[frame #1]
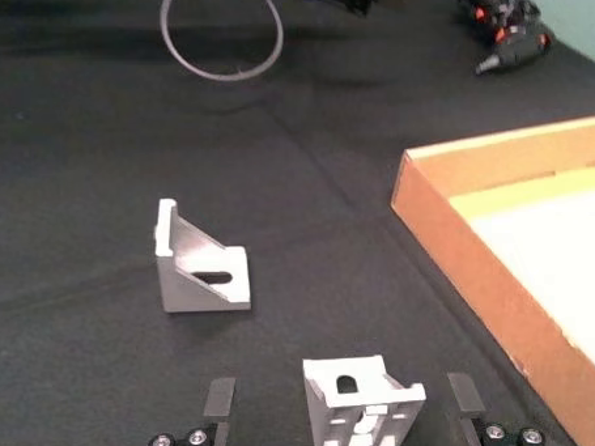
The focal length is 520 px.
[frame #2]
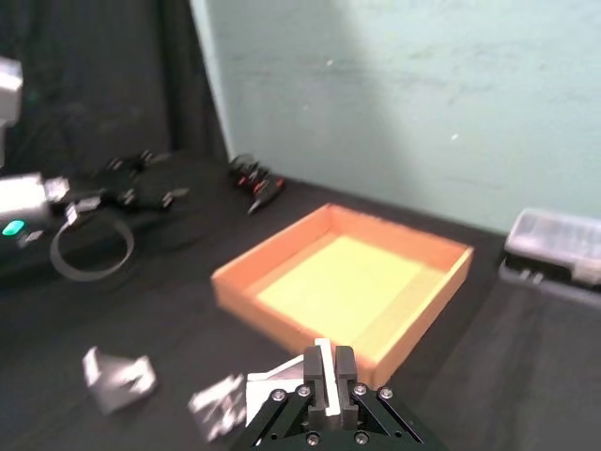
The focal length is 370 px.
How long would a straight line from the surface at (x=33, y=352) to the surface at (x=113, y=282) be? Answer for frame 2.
Roughly 116 mm in a straight line.
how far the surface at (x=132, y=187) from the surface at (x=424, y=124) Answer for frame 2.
About 605 mm, straight-line.
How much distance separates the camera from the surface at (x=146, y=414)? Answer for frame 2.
Around 295 mm.
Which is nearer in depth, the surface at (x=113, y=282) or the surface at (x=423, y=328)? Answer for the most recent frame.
It's the surface at (x=423, y=328).
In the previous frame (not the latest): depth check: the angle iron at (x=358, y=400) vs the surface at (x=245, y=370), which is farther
That's the surface at (x=245, y=370).
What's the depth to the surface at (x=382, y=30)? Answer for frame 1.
Approximately 509 mm.
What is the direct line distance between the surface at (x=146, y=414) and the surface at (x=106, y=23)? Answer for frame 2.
Approximately 893 mm.
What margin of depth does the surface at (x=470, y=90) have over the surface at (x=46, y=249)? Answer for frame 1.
The surface at (x=470, y=90) sits 175 mm further back.
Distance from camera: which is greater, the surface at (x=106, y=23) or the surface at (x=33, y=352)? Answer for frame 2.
The surface at (x=106, y=23) lies farther out.
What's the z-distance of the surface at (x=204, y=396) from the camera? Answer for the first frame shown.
The surface at (x=204, y=396) sits about 210 mm away.
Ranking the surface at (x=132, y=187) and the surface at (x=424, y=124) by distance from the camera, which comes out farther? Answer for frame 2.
My answer is the surface at (x=424, y=124).
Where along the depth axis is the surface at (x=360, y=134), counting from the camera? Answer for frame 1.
The camera is 369 mm from the surface at (x=360, y=134).
